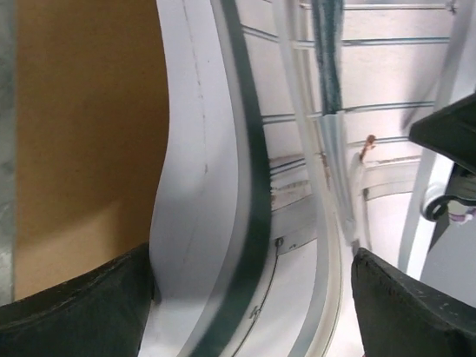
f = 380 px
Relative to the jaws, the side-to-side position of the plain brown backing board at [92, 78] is 6.4 centimeters to the left.
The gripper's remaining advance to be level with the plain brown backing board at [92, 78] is 5.1 centimeters.
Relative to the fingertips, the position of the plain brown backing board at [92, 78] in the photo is higher.
